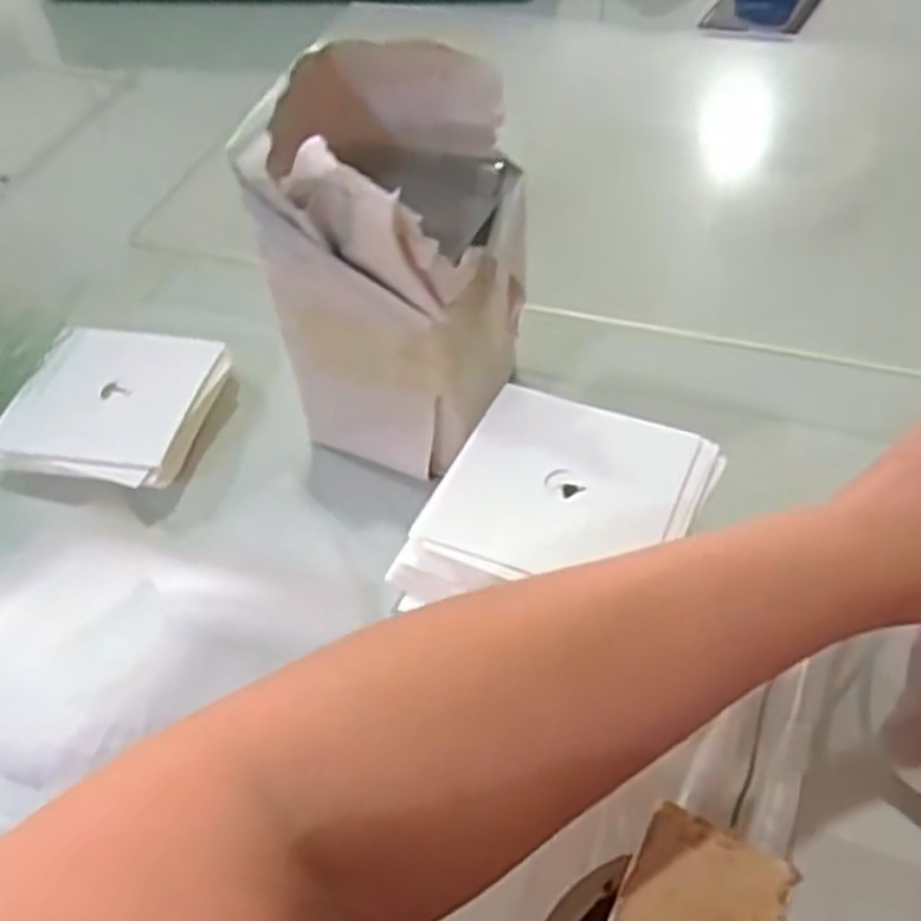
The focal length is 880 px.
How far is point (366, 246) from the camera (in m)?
0.386
